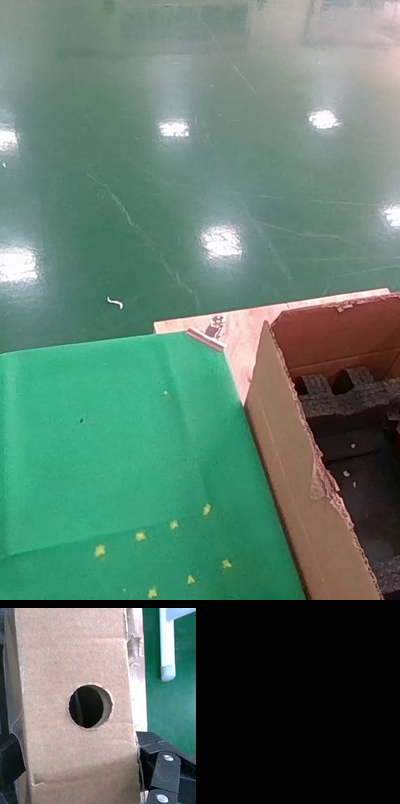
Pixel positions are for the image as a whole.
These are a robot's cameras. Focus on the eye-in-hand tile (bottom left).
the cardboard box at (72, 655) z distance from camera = 4.8 inches
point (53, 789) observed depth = 4.6 inches
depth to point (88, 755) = 4.8 inches
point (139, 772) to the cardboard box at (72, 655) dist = 2.5 inches
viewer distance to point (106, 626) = 5.0 inches
